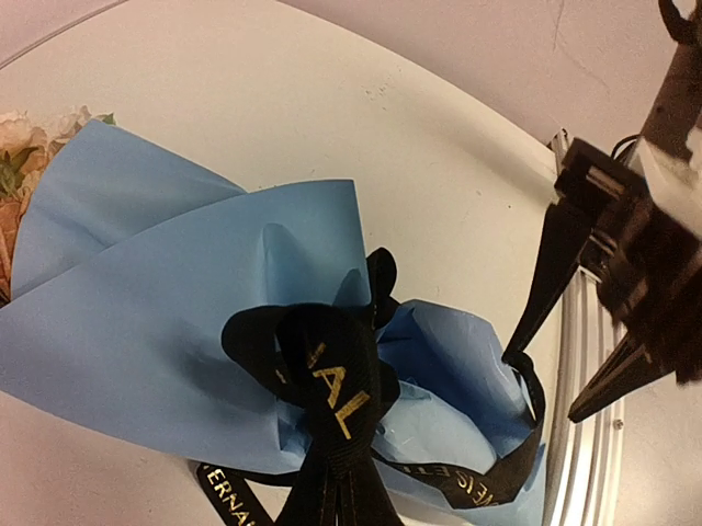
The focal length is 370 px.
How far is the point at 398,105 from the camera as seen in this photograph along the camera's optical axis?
436mm

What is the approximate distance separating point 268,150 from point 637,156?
0.949 feet

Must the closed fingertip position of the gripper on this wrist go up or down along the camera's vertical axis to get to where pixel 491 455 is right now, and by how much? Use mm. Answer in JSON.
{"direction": "down", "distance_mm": 54}

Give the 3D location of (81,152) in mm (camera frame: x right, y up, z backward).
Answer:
(-128, 51, -149)

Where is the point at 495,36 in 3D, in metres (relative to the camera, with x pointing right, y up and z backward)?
(0.232, 0.332, -0.466)

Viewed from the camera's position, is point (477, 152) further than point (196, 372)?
Yes

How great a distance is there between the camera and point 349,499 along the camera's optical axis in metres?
0.06

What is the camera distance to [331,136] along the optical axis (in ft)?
1.20

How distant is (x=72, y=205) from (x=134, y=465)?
5.88 inches

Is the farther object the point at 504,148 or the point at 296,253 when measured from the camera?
the point at 504,148

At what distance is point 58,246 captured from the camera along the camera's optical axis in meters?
0.12

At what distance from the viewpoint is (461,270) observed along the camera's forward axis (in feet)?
1.07

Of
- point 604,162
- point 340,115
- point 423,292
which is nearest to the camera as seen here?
point 604,162

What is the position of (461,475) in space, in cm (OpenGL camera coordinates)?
(5.3, -9.7, -14.1)

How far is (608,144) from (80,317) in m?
0.71

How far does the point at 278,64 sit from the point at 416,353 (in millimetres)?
374

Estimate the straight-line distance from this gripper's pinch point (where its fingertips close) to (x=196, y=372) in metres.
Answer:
0.06

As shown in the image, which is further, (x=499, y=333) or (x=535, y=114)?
(x=535, y=114)

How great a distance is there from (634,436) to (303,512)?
410mm

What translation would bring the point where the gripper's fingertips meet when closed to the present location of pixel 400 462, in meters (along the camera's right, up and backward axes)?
(0.027, -0.043, -0.058)

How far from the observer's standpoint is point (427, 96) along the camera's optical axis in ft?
1.55

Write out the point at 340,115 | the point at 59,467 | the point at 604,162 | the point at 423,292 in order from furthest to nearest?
the point at 340,115 > the point at 423,292 > the point at 59,467 > the point at 604,162

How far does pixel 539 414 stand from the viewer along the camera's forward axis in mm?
189

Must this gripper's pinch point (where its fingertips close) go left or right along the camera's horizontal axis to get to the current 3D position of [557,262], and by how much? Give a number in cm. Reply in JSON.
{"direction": "right", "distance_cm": 8.6}

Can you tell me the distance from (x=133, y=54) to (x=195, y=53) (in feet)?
0.25

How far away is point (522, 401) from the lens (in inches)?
7.62

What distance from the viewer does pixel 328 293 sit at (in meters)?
0.15
